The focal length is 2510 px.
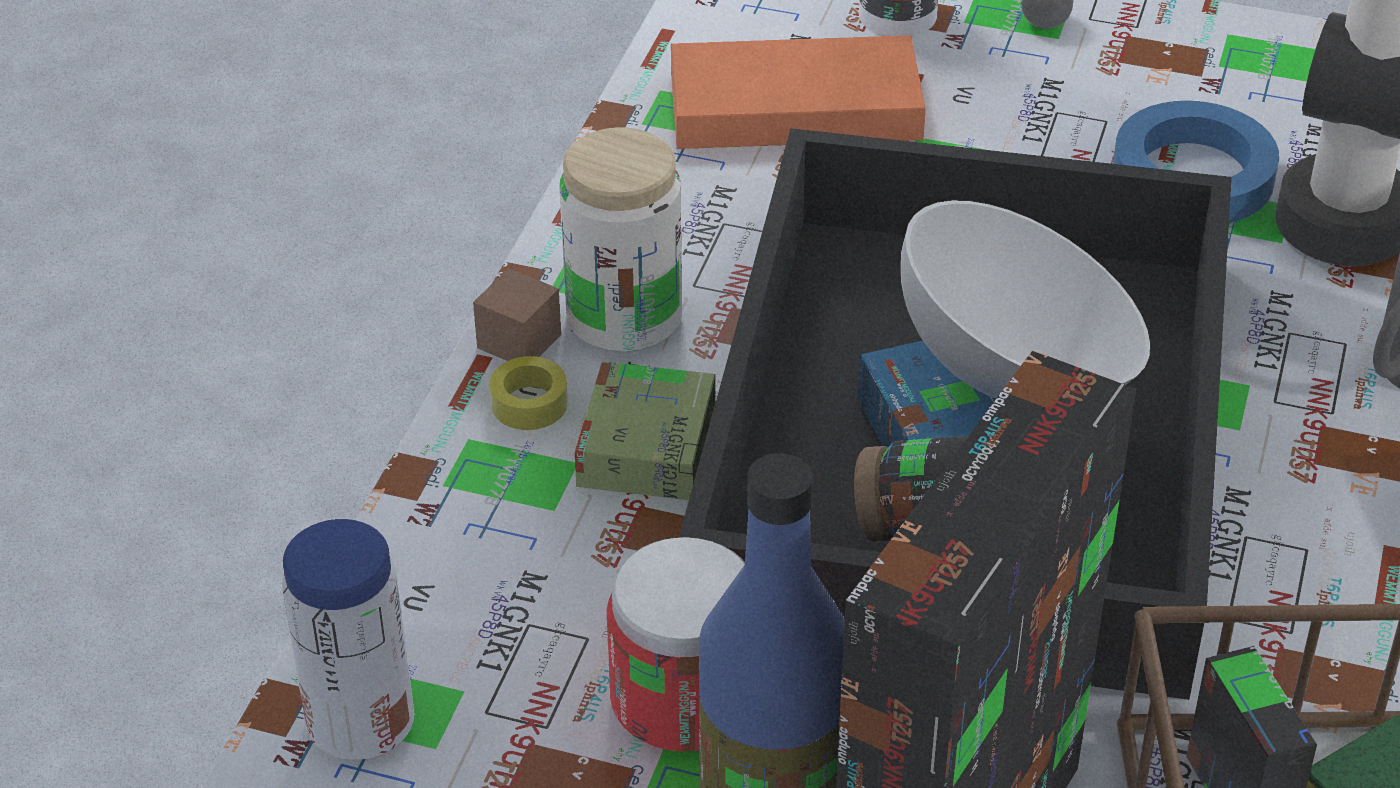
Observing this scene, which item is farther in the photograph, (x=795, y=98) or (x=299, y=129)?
(x=299, y=129)

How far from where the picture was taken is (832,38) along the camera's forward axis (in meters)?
1.881

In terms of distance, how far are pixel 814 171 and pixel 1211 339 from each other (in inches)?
12.45

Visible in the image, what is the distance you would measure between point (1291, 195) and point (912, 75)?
294 mm

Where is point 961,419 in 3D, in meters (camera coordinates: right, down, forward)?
(0.162, 0.016, 1.554)

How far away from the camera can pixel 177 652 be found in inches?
95.61

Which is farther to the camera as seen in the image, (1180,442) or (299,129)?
(299,129)

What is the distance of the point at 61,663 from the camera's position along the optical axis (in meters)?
2.419

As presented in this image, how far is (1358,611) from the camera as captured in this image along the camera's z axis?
53.55 inches

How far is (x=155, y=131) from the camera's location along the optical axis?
3.045m

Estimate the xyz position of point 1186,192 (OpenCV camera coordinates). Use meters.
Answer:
(0.327, -0.135, 1.682)

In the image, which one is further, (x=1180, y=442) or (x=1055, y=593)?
(x=1180, y=442)

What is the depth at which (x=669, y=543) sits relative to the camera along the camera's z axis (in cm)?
140.7

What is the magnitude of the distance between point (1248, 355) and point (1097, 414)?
49.9cm

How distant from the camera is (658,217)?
62.79 inches

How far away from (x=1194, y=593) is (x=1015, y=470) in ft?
0.919

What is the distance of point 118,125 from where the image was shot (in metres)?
3.054
